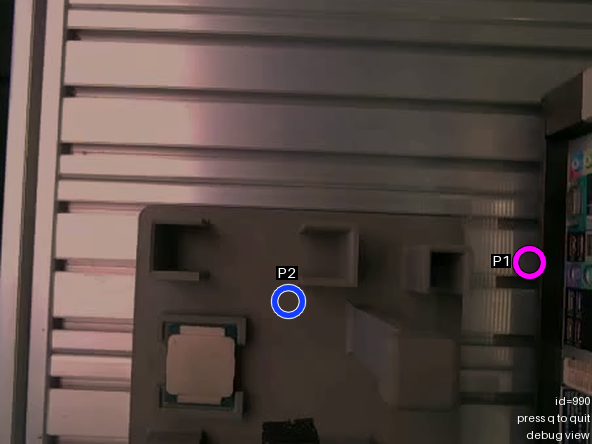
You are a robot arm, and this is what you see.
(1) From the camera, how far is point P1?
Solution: 0.364m
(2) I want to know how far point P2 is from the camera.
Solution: 0.345m
